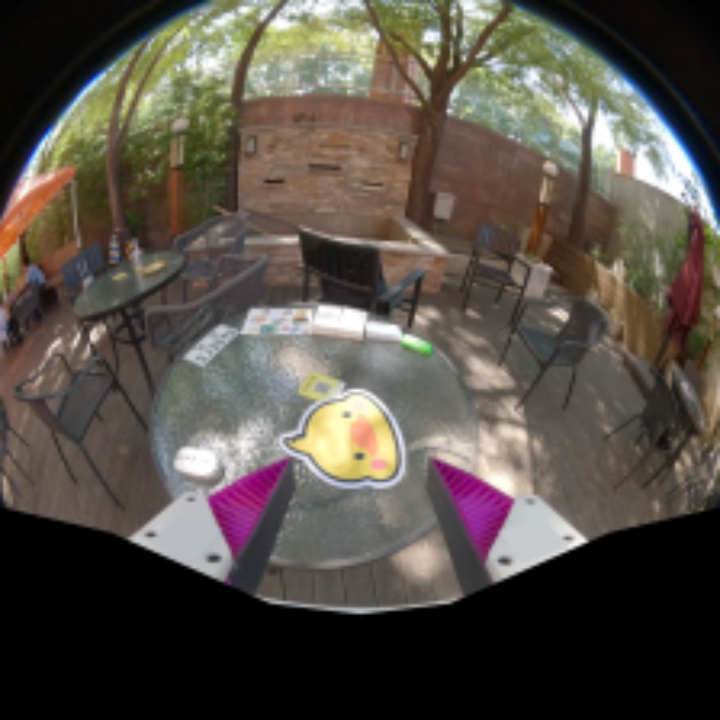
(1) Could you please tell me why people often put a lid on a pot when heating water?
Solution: A lid keeps heat in, so the water boils sooner.
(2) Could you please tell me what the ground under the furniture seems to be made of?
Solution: It seems to be made of wooden planks.
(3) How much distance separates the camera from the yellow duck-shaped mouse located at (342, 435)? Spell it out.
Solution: Fifty-five centimetres.
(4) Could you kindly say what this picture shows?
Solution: It shows a gripper held over a round glass-topped patio table with a yellow chick-like item on it, with chairs, trees and a stone wall beyond.
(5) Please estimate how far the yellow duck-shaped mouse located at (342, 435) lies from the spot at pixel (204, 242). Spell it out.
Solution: Two hundred fifty-seven centimetres.
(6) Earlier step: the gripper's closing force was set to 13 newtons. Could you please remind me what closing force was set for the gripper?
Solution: 13 newtons
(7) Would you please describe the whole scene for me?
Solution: This is a shaded outdoor patio with dark chairs and round glass-topped tables, surrounded by trees and walls. On the nearest table there is a flat yellow chick-like shape, along with some papers and a few small items. Two gripper fingers with purple ridged sides reach in from the bottom of the view.
